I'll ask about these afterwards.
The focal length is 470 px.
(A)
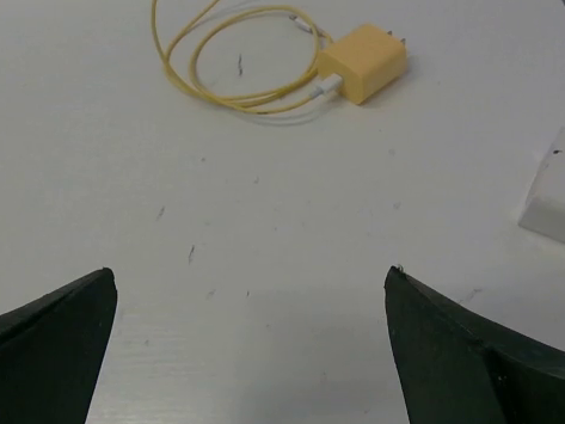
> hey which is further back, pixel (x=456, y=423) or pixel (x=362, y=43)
Pixel (x=362, y=43)
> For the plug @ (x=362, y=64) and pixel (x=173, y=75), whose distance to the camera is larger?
Pixel (x=173, y=75)
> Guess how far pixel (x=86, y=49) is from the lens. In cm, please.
39 cm
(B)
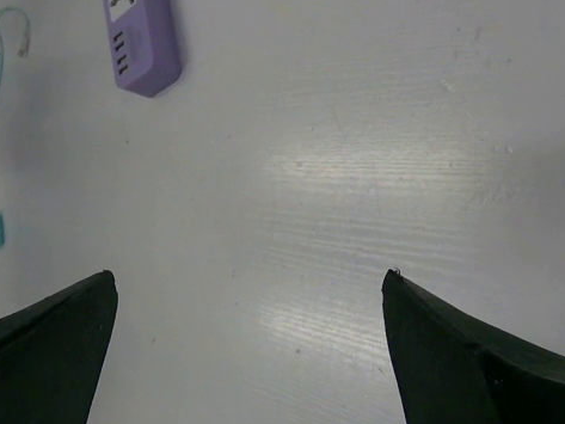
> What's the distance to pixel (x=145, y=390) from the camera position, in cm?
40 cm
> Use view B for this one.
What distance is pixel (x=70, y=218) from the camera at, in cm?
48 cm
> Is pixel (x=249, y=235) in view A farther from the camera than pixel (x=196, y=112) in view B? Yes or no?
No
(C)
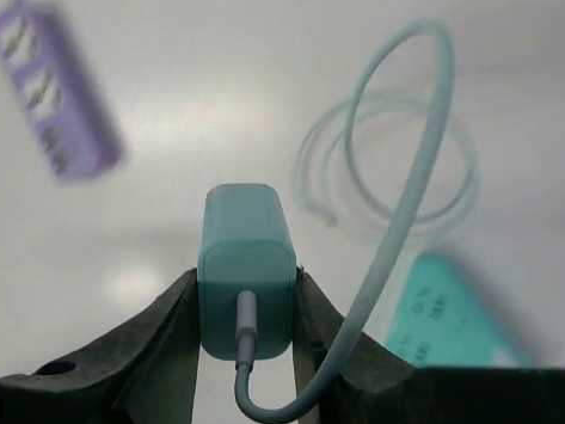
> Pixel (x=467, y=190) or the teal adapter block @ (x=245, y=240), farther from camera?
Pixel (x=467, y=190)
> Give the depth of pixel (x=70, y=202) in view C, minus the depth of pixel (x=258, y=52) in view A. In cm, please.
9 cm
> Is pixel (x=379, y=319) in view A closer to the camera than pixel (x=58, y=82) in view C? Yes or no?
Yes
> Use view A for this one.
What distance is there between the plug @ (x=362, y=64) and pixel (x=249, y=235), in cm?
13 cm
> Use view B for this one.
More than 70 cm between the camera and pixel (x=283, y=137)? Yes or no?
No
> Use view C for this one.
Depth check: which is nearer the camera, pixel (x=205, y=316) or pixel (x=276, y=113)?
Pixel (x=205, y=316)
